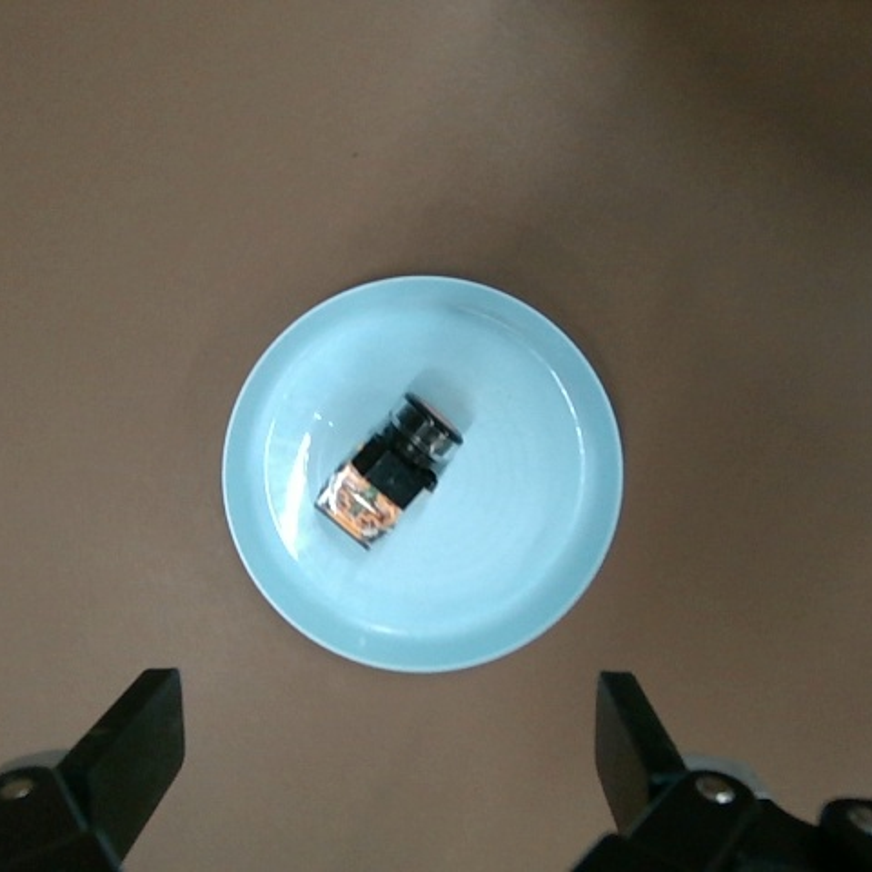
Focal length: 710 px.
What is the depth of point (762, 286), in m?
0.341
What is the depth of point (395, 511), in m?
0.316
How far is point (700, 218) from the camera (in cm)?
33.6
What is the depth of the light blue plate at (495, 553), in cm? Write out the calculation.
Physical span ≈ 18.6 cm
Opposite edges: (282, 614), (562, 334)
Span in pixels = √((562 - 282)² + (614 - 334)²) = 396 px
Depth = focal length × physical span / span in pixels = 710 × 18.6 / 396 = 33.3 cm
